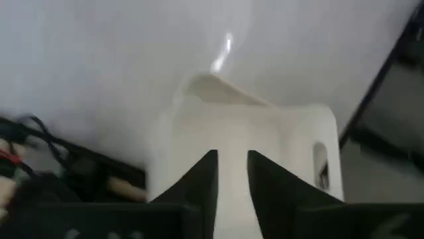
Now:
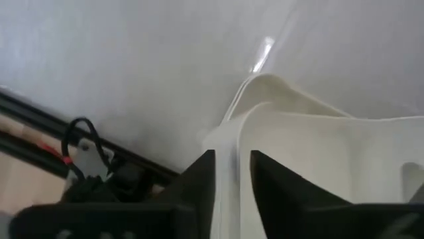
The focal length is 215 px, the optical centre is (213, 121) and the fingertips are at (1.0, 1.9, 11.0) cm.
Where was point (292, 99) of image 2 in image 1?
[229, 93]
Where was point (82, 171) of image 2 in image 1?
[32, 168]
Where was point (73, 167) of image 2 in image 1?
[22, 165]
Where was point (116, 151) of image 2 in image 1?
[70, 148]
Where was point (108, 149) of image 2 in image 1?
[60, 146]
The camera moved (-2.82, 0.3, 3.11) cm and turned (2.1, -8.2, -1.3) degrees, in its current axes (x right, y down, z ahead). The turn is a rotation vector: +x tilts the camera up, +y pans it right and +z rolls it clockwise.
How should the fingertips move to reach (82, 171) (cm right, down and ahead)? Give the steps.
Same point in image 1: (32, 168)
Lens distortion: small
Corrected for the turn = (32, 168) rotated by (-2.1, 8.2, 1.3) degrees = (77, 168)
Disparity in x = 77 - 82 = -5 px, too small to triangulate
Depth by eye ≈ 29.2 cm
Right of the camera ≈ -18.0 cm
Down from the camera ≈ 6.9 cm
From the fingertips = (right, down, depth) - fingertips = (-18.0, 6.9, 29.2) - (1.0, 1.9, 11.0) = (-19.0, 5.0, 18.2) cm
Between the fingers? no
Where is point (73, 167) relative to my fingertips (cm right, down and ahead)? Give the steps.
Same point in image 1: (22, 165)
Lens distortion: small
Corrected for the turn = (22, 165) rotated by (-2.1, 8.2, 1.3) degrees = (69, 165)
Disparity in x = 69 - 73 = -4 px, too small to triangulate
Depth by eye ≈ 28.5 cm
Right of the camera ≈ -18.8 cm
Down from the camera ≈ 6.2 cm
From the fingertips = (right, down, depth) - fingertips = (-18.8, 6.2, 28.5) - (1.0, 1.9, 11.0) = (-19.8, 4.3, 17.5) cm
Between the fingers? no
